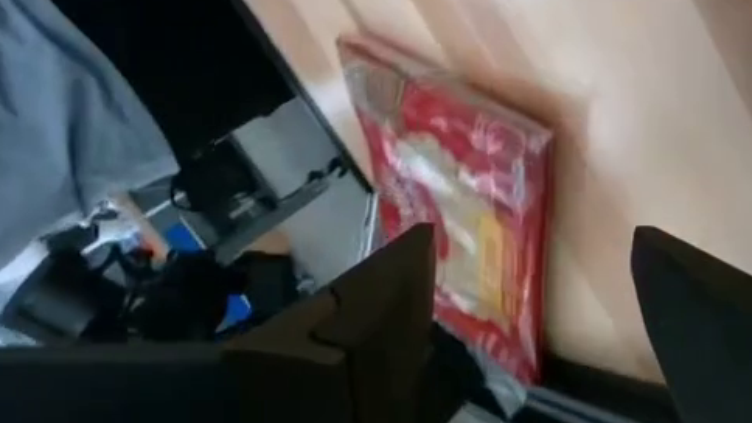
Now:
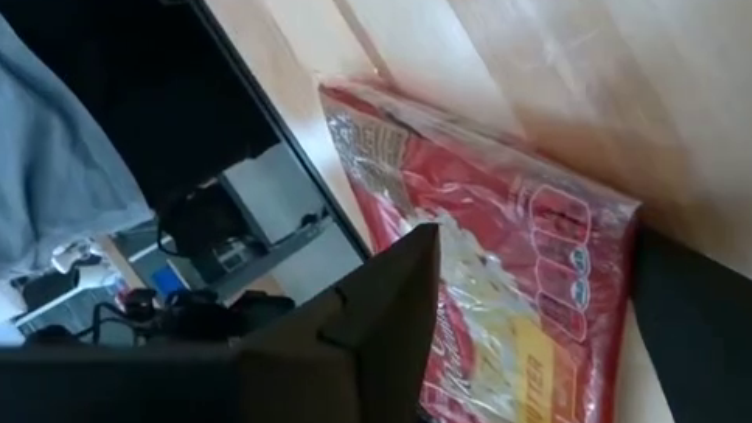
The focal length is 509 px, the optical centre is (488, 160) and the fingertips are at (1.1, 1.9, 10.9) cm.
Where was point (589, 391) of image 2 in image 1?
[527, 261]
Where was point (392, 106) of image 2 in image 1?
[393, 58]
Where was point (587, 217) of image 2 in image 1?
[522, 140]
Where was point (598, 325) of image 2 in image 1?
[530, 214]
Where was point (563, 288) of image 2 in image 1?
[508, 189]
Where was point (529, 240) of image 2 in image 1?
[486, 157]
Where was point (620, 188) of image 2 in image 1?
[548, 121]
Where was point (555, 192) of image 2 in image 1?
[502, 124]
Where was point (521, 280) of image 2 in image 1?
[481, 185]
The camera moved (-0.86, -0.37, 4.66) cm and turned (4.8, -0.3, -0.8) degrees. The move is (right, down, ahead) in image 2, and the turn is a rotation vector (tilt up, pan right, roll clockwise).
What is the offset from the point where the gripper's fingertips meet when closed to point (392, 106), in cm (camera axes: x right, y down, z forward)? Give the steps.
Match in image 1: (393, 58)
Lens distortion: small
With the camera's turn undone = (393, 58) rotated by (-4.8, 0.3, 0.8) degrees = (398, 101)
Parallax in x = 398 - 392 = 6 px, too small to triangulate
Depth ≈ 12.7 cm
Right of the camera = (x - centre x) · depth / focal length = (392 - 488) · 12.7 / 509 = -2.4 cm
Down from the camera = (y - centre y) · depth / focal length = (106 - 160) · 12.7 / 509 = -1.3 cm
From the fingertips = (right, down, depth) - fingertips = (-2.4, -1.3, 12.7) - (1.1, 1.9, 10.9) = (-3.5, -3.2, 1.8) cm
Would closing now pinch that exact spot? no
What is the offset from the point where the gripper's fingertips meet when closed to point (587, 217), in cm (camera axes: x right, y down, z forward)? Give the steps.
Match in image 1: (522, 140)
Lens distortion: small
With the camera's turn undone = (522, 140) rotated by (-4.8, 0.3, 0.8) degrees = (525, 183)
Parallax in x = 525 - 587 = -62 px
Pixels from centre = 525 - 488 = 37 px
Depth = (focal length · move right - pixels from centre · move ahead) / parallax = (509 · (-0.86) - 37 · 4.66) / (-62) = (-437.74 - 172.42) / (-62) = -610.16 / (-62) = 9.8 cm
Right of the camera = (x - centre x) · depth / focal length = (587 - 488) · 9.8 / 509 = 1.9 cm
Down from the camera = (y - centre y) · depth / focal length = (217 - 160) · 9.8 / 509 = 1.1 cm
From the fingertips = (right, down, depth) - fingertips = (1.9, 1.1, 9.8) - (1.1, 1.9, 10.9) = (0.8, -0.8, -1.1) cm
Would closing now pinch that exact spot? maybe
